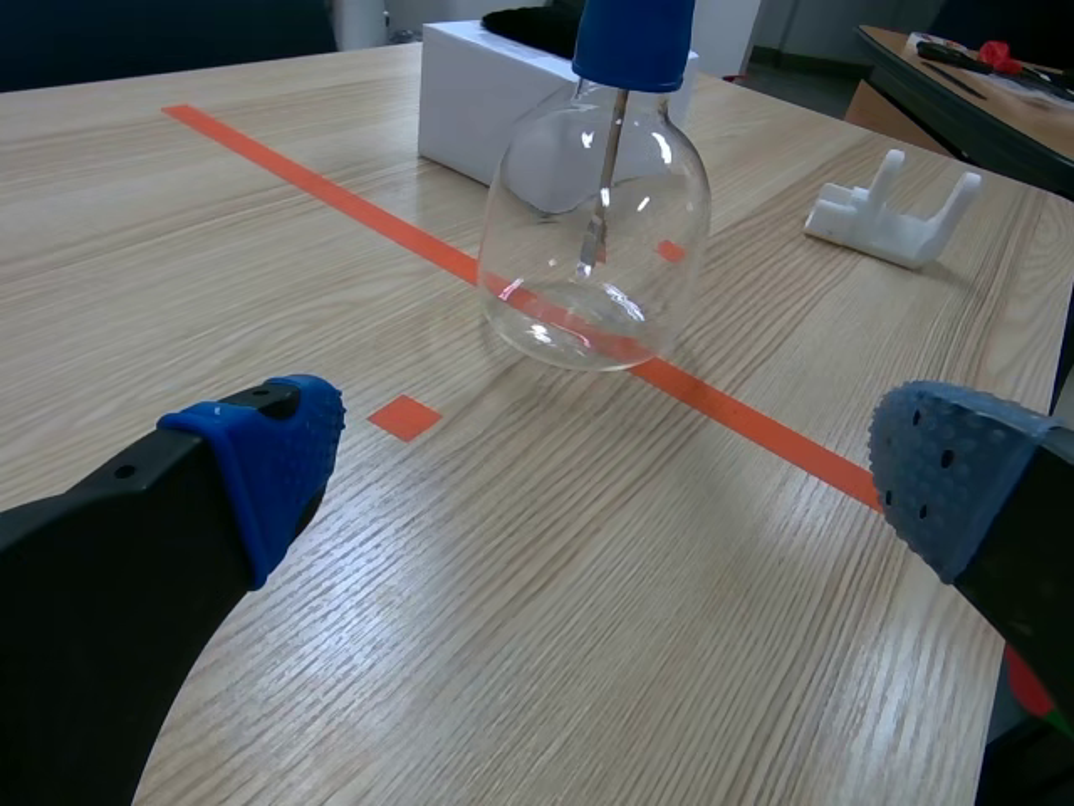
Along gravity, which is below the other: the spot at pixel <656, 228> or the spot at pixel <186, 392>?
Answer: The spot at pixel <186, 392>.
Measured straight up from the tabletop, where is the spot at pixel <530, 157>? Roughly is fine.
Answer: 85 mm.
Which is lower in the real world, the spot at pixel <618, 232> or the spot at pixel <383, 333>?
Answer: The spot at pixel <383, 333>.
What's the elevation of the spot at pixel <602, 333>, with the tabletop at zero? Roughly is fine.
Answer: 32 mm.
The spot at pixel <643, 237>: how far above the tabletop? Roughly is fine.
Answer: 69 mm.
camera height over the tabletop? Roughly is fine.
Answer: 171 mm.
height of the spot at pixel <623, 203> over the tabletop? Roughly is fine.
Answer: 79 mm.
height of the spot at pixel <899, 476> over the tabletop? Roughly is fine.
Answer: 107 mm.
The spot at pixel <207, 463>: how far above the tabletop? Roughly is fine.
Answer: 109 mm.
